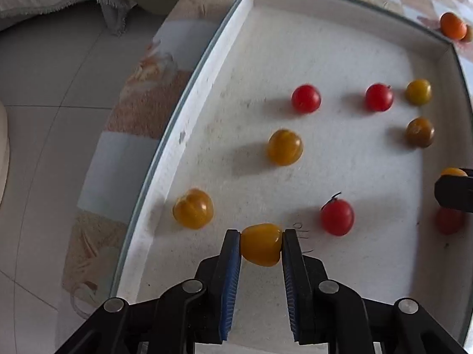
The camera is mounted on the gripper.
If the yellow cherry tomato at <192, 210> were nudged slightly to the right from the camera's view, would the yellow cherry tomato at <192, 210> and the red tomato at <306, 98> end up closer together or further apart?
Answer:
closer together
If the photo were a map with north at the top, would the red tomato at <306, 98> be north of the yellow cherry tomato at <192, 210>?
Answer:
yes
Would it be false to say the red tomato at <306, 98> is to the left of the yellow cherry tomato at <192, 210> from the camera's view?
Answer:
yes
